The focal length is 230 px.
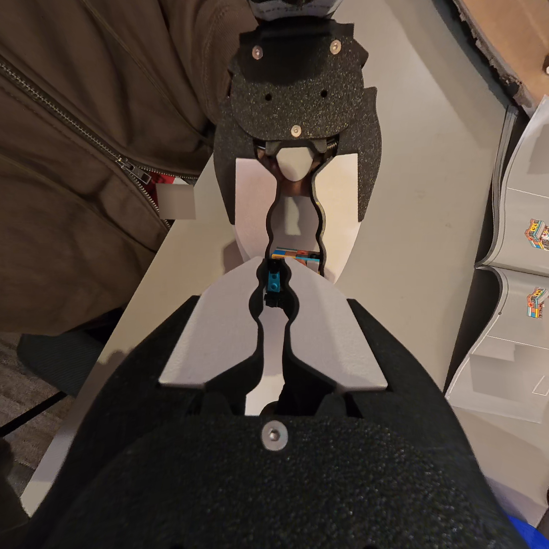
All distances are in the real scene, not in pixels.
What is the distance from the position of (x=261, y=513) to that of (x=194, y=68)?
290mm

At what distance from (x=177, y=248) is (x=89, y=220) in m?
0.089

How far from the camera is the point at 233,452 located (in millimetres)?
47

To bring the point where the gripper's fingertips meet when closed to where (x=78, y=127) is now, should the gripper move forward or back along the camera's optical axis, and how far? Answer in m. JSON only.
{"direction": "forward", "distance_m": 0.050}

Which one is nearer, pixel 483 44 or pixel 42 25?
pixel 42 25

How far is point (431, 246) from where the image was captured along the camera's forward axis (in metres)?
0.270

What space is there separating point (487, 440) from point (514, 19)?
487 millimetres

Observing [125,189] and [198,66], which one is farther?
[125,189]

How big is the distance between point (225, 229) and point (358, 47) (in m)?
0.186

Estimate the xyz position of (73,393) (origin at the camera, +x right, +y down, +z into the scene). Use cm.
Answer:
(-30.4, 18.1, 34.9)

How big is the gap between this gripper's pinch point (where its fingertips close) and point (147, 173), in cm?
20.7

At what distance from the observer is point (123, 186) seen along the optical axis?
0.796 feet

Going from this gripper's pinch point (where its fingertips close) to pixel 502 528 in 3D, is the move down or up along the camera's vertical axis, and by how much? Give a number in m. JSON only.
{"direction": "down", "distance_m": 0.055}

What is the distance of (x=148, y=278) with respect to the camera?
10.26 inches

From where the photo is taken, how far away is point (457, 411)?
0.915 ft

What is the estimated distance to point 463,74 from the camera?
26.1 cm

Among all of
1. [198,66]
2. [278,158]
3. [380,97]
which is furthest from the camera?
[380,97]

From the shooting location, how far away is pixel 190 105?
0.261 m

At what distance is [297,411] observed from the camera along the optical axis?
260 millimetres

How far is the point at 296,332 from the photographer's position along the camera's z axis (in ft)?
0.262

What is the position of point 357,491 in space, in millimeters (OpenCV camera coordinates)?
(15, 40, 43)

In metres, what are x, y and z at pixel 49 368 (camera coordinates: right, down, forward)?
(-0.341, 0.142, 0.349)

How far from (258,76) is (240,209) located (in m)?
0.071

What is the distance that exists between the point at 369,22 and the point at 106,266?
0.405 m

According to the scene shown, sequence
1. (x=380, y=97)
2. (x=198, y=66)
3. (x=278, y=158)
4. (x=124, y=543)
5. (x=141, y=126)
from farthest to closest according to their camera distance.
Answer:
(x=380, y=97), (x=141, y=126), (x=198, y=66), (x=278, y=158), (x=124, y=543)

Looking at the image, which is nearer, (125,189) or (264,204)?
(264,204)

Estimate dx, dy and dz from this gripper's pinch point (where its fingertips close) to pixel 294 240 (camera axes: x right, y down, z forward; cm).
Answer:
(2.4, -3.1, 12.0)
